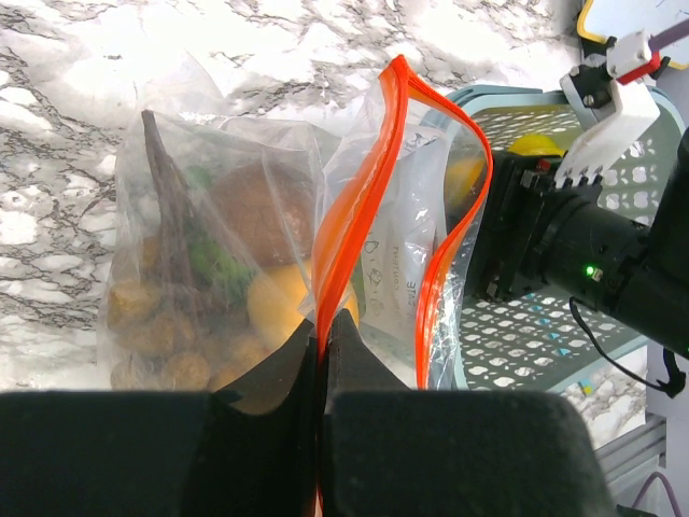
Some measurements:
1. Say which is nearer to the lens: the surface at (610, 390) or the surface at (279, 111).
It looks like the surface at (279, 111) is nearer.
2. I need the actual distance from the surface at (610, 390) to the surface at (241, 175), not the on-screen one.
Looks like 63.4 cm.
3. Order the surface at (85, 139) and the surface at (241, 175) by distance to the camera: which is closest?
That would be the surface at (85, 139).
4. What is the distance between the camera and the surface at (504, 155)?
Somewhere near 25.0 cm.
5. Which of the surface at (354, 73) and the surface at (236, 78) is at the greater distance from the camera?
That would be the surface at (354, 73).
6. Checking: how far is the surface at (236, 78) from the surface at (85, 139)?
Looks like 11.7 cm.
